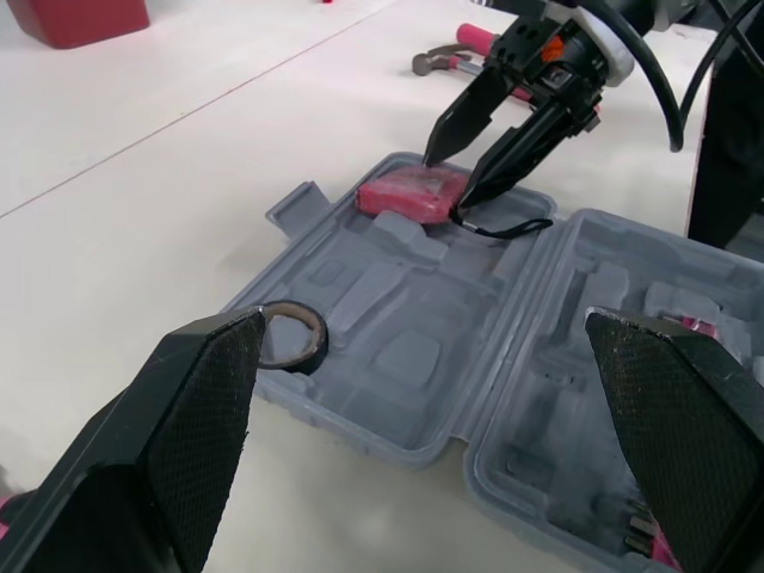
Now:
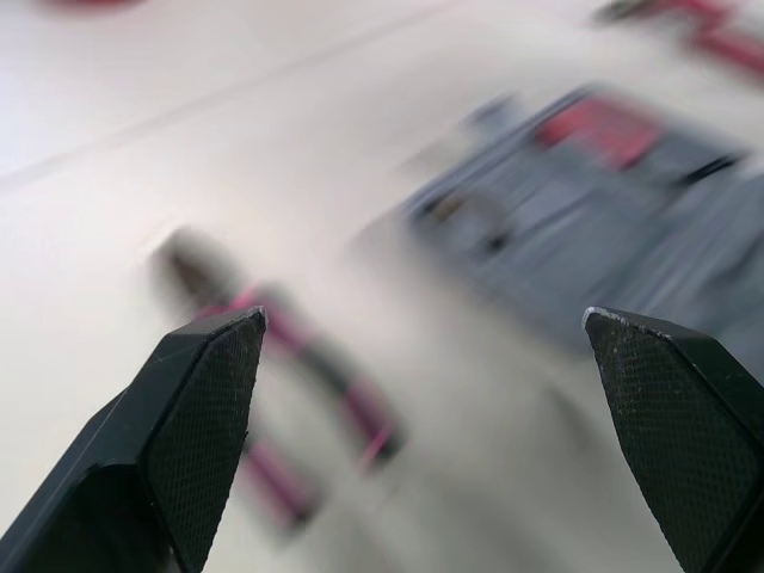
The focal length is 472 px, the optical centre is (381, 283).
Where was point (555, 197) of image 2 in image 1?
[377, 282]
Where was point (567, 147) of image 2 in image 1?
[385, 222]
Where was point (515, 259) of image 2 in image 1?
[337, 369]
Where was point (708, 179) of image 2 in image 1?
[522, 235]
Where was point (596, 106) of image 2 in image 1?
[409, 172]
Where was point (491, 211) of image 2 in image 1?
[308, 315]
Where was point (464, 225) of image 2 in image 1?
[279, 338]
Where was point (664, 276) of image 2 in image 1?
[489, 357]
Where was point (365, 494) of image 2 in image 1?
out of view
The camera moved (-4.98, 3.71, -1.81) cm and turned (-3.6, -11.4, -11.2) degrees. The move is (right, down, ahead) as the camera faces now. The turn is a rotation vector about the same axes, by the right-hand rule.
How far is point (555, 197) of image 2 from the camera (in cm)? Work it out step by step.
Same point in image 1: (377, 282)
Lens distortion: small
Corrected for the turn = (377, 282) rotated by (3.6, 11.4, 11.2) degrees = (475, 261)
Disparity in x = 475 − 555 = -80 px
Pixels from centre = 475 − 381 = 94 px
Depth = (focal length × move right − pixels from centre × move ahead) ÷ disparity = (472 × (-4.98) − 94 × (-1.81)) ÷ (-80) = (-2350.56 − (-170.14)) ÷ (-80) = -2180.42 ÷ (-80) = 27.3 cm
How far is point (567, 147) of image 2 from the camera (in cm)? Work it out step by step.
Same point in image 1: (385, 222)
Lens distortion: small
Corrected for the turn = (385, 222) rotated by (3.6, 11.4, 11.2) degrees = (496, 201)
Disparity in x = 496 − 567 = -71 px
Pixels from centre = 496 − 381 = 115 px
Depth = (focal length × move right − pixels from centre × move ahead) ÷ disparity = (472 × (-4.98) − 115 × (-1.81)) ÷ (-71) = (-2350.56 − (-208.15)) ÷ (-71) = -2142.41 ÷ (-71) = 30.2 cm
